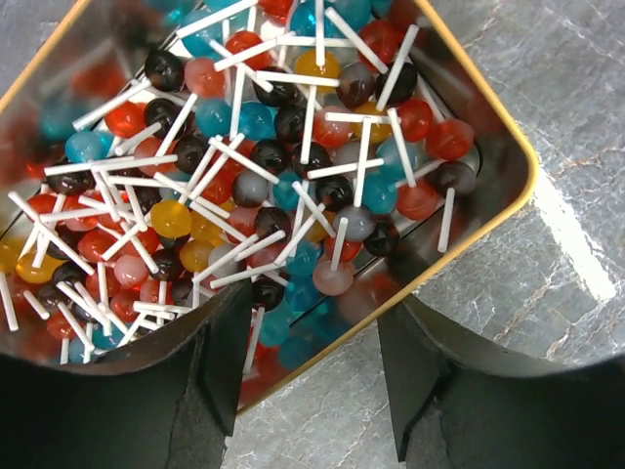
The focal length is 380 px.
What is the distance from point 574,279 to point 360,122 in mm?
108

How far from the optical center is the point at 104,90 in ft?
0.452

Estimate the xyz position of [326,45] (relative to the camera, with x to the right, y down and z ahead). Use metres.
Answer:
(0.003, -0.062, 0.124)

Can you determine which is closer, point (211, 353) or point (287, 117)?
point (211, 353)

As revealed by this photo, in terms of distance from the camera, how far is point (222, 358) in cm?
9.8

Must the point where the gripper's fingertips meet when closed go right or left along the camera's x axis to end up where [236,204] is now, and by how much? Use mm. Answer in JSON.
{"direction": "left", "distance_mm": 29}

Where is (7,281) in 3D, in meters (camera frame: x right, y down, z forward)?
(-0.132, 0.020, 0.161)

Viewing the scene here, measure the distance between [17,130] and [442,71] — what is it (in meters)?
0.144

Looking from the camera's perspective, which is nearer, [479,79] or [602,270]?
[479,79]

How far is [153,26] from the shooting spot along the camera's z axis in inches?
5.12

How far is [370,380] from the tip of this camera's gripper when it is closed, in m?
0.059

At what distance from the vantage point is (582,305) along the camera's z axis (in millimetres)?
156

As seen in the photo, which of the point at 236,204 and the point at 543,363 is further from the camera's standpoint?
the point at 236,204

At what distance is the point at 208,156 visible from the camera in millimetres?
134

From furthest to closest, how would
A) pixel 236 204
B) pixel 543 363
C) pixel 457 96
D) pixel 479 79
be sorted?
pixel 236 204
pixel 457 96
pixel 479 79
pixel 543 363

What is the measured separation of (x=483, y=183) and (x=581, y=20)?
0.212 ft

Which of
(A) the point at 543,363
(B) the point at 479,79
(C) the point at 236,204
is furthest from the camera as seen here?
(C) the point at 236,204

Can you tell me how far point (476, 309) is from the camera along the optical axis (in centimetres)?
16.0

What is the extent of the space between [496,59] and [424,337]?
107 mm

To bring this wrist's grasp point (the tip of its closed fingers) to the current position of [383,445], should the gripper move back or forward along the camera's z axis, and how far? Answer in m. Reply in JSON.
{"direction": "forward", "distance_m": 0.033}

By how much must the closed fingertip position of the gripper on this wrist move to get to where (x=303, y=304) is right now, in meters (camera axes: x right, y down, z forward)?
(-0.004, 0.009, 0.003)

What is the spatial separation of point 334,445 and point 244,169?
0.138 meters

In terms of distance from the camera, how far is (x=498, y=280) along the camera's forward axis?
0.156 m

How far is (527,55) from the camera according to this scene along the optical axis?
0.134m

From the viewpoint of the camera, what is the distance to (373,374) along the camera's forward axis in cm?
17.3

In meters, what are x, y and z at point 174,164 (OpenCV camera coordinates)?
(-0.053, -0.026, 0.141)

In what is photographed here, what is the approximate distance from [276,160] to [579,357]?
0.495 ft
